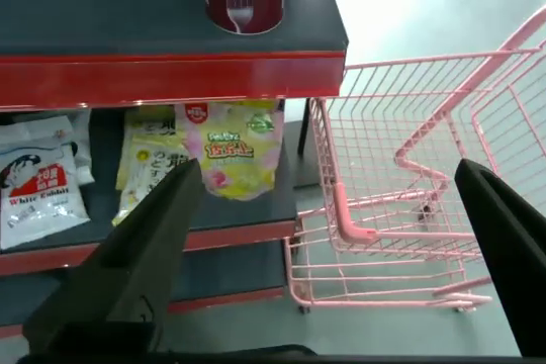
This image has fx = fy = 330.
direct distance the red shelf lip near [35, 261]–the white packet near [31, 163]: 17.2 centimeters
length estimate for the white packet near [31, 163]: 17.3 centimeters
